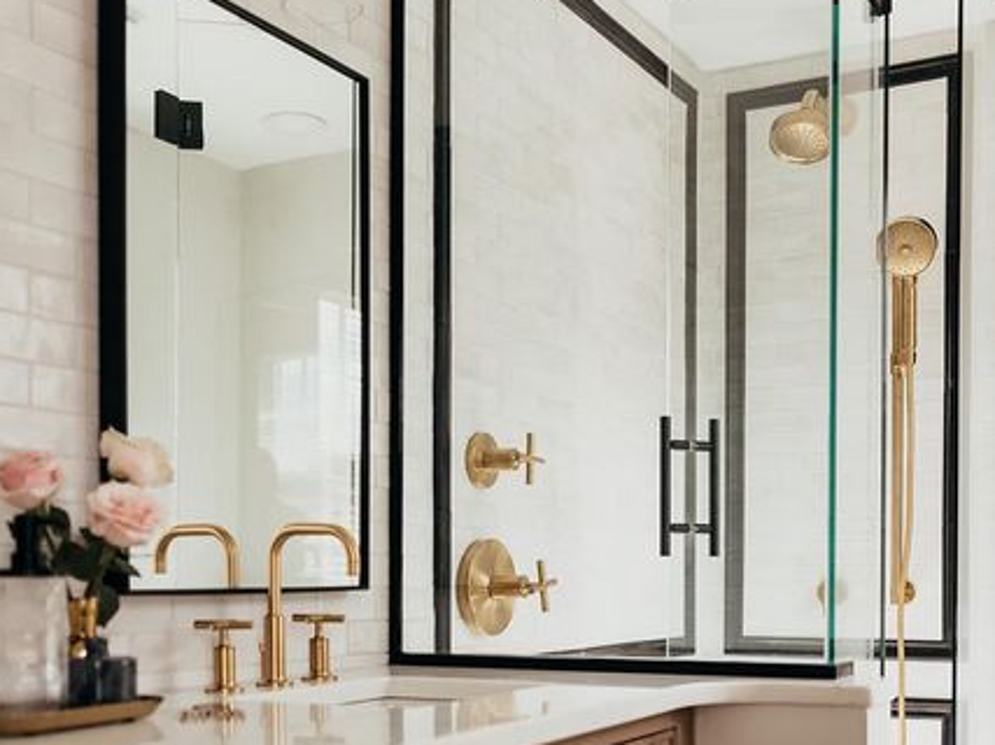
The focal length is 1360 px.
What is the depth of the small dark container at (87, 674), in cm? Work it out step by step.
Endpoints: (89, 636), (85, 705)
True span ≈ 7.6 cm
Apparent span = √((89 − 85)² + (705 − 636)²) = 69 px
Depth = focal length × true span / apparent span = 1360 × 7.6 / 69 = 149.8 cm
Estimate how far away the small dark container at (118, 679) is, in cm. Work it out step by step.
Endpoints: (118, 655), (118, 703)
True span ≈ 5.3 cm
Apparent span = 703 − 655 = 48 px
Depth = focal length × true span / apparent span = 1360 × 5.3 / 48 = 150.2 cm
